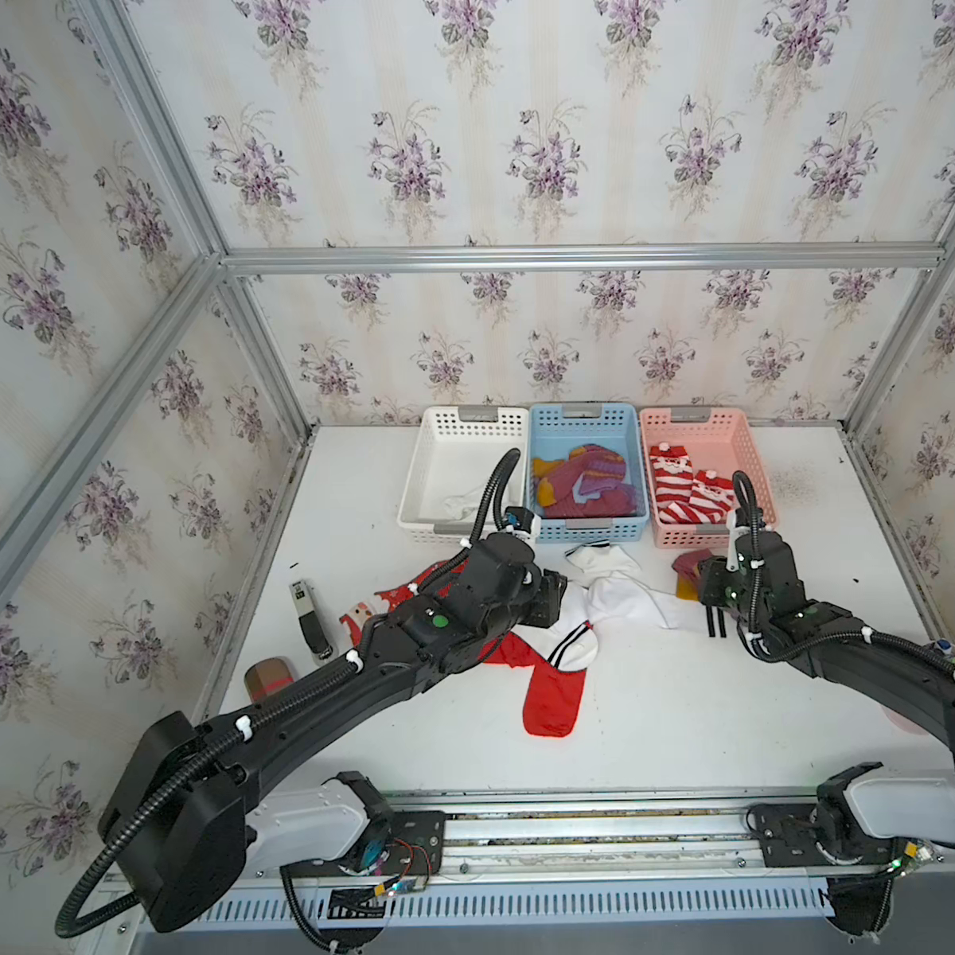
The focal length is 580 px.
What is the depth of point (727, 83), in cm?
81.8
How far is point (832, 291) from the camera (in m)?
1.05
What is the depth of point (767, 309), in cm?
107.4
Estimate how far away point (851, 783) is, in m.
0.64
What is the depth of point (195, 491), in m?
0.92
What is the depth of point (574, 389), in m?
1.20
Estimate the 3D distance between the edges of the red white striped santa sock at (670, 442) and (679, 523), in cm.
19.9
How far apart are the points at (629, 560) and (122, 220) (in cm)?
87.6
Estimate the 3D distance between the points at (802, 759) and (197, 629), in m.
0.93
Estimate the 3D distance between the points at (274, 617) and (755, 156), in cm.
104.2
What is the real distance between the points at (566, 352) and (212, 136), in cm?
63.9
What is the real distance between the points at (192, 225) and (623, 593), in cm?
87.5
